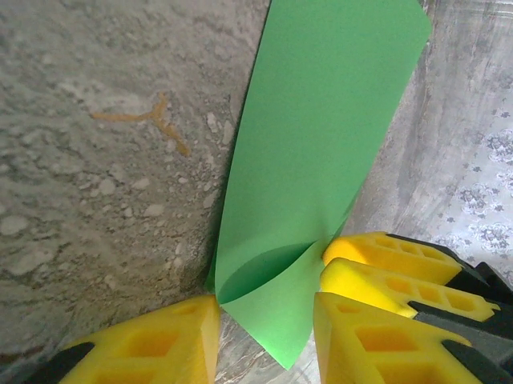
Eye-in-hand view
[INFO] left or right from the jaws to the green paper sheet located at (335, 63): Right.
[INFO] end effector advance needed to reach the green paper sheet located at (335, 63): 3 centimetres.
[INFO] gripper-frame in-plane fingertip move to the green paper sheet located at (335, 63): Right by 2 centimetres, up by 7 centimetres.
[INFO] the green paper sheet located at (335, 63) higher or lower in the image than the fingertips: Higher.
